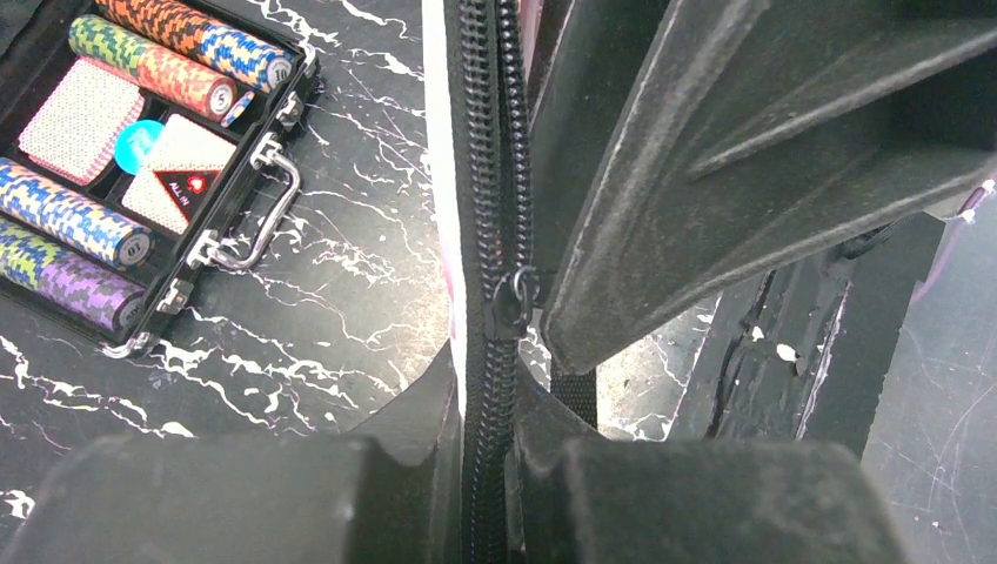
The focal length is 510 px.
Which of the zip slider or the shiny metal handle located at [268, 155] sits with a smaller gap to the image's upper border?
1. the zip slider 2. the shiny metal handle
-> 2.
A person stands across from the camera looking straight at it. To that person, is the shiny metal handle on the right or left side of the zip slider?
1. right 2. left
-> 1.
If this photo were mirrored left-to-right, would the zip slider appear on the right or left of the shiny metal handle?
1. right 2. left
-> 2.
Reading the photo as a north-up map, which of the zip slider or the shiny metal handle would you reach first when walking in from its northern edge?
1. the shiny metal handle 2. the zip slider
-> 1.
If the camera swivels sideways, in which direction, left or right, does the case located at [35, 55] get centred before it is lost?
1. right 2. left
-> 2.
